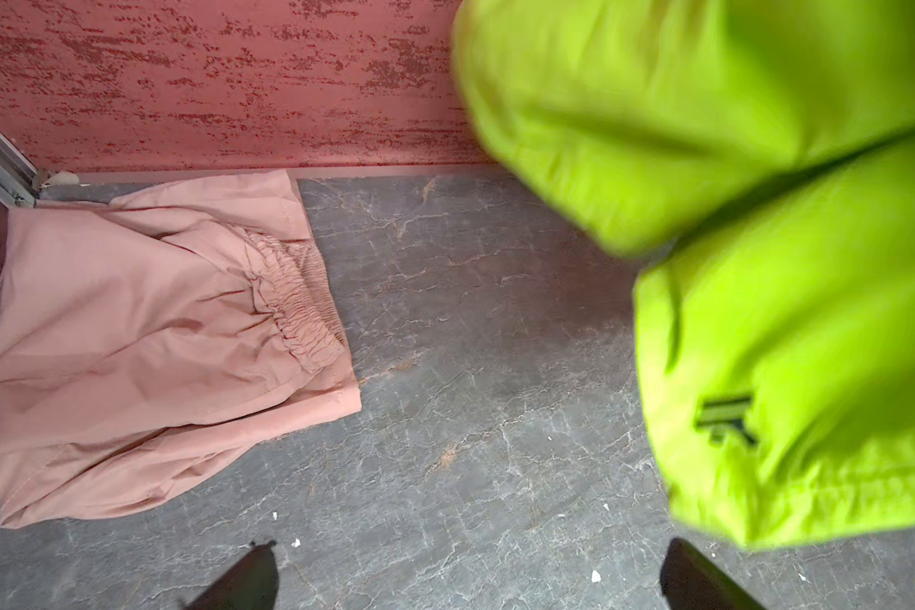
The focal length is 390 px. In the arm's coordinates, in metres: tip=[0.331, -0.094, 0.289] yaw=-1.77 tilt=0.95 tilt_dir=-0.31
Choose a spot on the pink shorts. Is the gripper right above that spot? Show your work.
Pink shorts: pixel (160, 356)
Spot straight below the gripper: (417, 562)
Offset right in the image ~ -0.220 m
Offset up in the image ~ 0.141 m
Image right, in the arm's axes = (cos(yaw), sin(yaw)) = (cos(-1.77), sin(-1.77)) = (-0.198, -0.980)
Image up, in the arm's axes = (-sin(yaw), cos(yaw)) = (0.980, -0.198)
Move = offset right * image right + offset up * image up = -0.220 * (-0.198, -0.980) + 0.141 * (0.980, -0.198) = (0.182, 0.188) m
Target = tip + move = (0.331, -0.094) + (0.182, 0.188) = (0.513, 0.094) m
Length of the move = sqrt(0.182**2 + 0.188**2) = 0.262 m
Lined up (within 0.02 m)? 0.262 >= 0.02, so no
